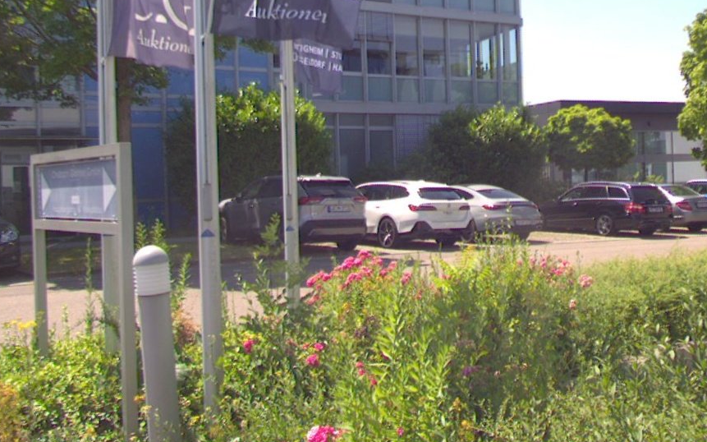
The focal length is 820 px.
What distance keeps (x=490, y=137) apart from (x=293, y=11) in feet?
73.5

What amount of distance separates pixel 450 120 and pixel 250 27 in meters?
23.0

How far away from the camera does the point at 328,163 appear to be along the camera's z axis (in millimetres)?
25068

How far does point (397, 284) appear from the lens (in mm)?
6769

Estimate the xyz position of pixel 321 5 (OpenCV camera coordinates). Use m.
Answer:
(-0.19, -1.30, 5.07)

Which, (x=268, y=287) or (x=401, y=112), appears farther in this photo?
(x=401, y=112)

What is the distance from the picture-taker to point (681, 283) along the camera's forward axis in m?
9.13

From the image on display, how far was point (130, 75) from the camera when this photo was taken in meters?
17.5

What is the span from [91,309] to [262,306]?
210 centimetres

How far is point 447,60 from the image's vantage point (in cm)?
3092

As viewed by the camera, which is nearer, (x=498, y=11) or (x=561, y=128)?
(x=498, y=11)

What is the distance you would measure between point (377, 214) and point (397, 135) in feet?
37.8

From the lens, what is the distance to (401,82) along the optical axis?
30.3 metres

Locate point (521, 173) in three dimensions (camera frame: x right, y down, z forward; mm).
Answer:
(5702, -1564, 27326)

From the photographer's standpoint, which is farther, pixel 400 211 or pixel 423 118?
pixel 423 118

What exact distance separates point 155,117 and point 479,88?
498 inches

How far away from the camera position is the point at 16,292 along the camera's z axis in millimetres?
12626

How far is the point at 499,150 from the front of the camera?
27.0 m

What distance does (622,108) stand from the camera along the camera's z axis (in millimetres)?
46449

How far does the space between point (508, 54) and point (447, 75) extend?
3.34 metres

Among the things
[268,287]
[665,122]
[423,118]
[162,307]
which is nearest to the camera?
[162,307]

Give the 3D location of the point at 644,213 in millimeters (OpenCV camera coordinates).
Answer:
(7784, -186, 21252)

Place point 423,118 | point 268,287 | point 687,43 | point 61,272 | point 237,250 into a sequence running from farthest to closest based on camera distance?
point 423,118, point 687,43, point 237,250, point 61,272, point 268,287
